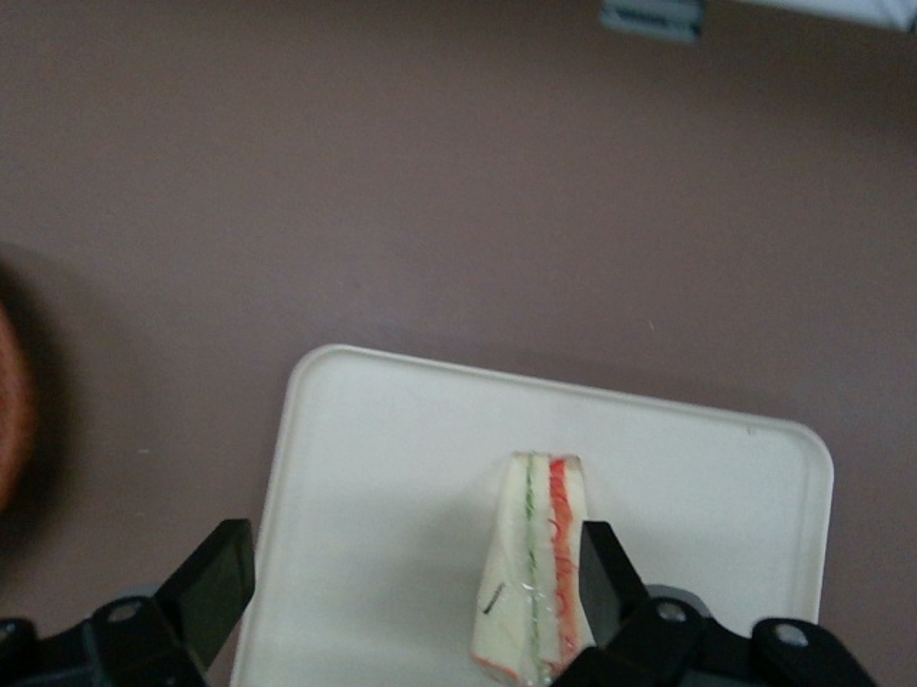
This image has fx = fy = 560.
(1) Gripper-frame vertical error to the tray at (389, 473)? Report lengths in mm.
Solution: Move 68 mm down.
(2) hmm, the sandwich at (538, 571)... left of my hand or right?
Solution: Right, judging by the image.
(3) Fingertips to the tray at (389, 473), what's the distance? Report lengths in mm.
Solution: roughly 226 mm
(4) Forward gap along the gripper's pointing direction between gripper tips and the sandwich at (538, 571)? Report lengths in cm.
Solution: 17.1 cm along the approach axis.
